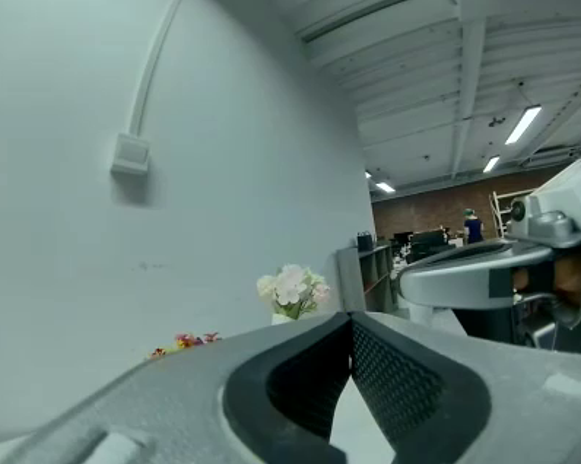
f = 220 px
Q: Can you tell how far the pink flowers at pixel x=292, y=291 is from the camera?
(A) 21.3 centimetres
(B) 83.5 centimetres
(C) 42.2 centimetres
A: C
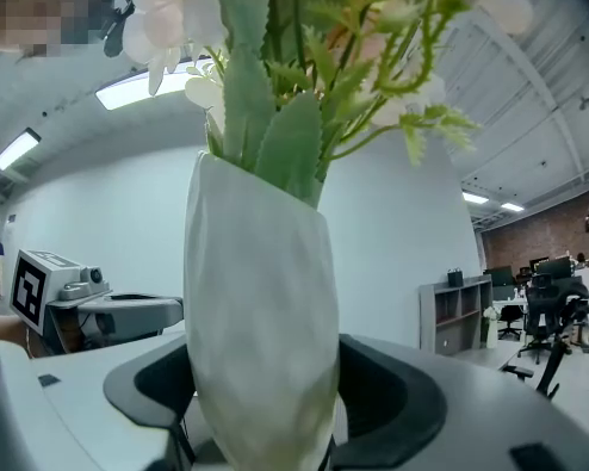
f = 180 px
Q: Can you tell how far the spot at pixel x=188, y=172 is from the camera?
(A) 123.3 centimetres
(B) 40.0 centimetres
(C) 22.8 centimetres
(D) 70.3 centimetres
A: A
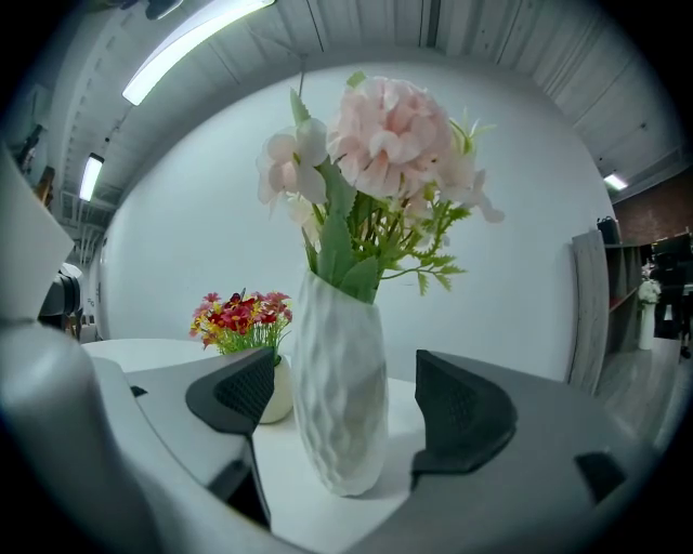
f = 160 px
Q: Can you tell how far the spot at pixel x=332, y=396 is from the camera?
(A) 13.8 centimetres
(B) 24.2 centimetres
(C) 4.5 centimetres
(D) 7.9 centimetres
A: D
